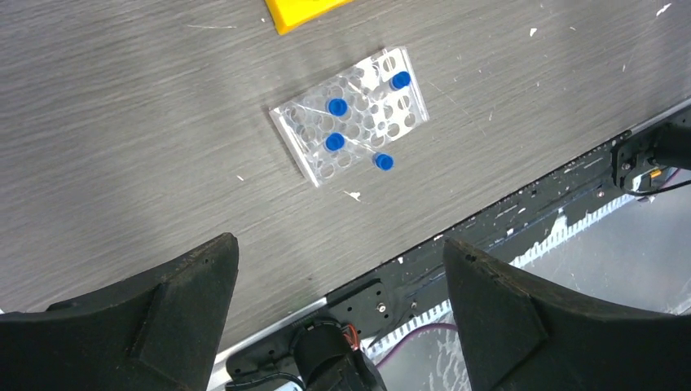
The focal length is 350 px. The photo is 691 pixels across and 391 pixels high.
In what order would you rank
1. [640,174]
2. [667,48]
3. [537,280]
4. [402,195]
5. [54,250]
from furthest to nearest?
[640,174] > [667,48] > [402,195] > [54,250] > [537,280]

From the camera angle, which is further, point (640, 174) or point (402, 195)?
point (640, 174)

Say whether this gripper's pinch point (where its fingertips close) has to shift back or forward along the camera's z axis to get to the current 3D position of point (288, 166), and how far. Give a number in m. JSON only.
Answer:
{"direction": "forward", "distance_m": 0.195}

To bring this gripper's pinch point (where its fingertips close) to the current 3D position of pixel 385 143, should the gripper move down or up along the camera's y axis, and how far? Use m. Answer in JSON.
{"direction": "up", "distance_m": 0.070}

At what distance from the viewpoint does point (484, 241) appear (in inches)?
19.03

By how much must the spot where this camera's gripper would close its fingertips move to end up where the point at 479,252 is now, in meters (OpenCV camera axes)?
(0.047, 0.001, -0.032)

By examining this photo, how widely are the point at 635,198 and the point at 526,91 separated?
1.124 feet

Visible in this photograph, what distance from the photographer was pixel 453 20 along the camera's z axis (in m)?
0.36

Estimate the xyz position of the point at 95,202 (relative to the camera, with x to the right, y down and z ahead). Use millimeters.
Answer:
(-207, 4, 290)

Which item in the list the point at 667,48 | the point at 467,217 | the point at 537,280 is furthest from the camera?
the point at 667,48

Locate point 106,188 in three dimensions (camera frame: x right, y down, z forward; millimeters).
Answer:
(-198, -8, 290)

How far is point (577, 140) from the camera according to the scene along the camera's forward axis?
0.49 m

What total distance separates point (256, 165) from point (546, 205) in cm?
41.8

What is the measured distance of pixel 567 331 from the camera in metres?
0.07

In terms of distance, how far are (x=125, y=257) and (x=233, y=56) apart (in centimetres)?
20.1

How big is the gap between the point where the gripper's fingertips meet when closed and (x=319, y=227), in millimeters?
231

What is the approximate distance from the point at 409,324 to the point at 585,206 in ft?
1.10

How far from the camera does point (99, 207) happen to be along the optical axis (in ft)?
0.96

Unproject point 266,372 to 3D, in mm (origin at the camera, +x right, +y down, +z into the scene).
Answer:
(-90, 202, 405)

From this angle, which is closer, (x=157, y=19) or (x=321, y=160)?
(x=157, y=19)

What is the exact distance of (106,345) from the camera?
67 mm

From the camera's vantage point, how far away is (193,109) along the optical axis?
29.5cm

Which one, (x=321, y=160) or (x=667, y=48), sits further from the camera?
(x=667, y=48)

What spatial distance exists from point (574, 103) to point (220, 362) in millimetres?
547

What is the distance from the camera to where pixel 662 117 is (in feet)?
1.81

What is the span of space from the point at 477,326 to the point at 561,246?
0.54 meters

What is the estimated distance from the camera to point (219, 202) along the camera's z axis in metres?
0.33
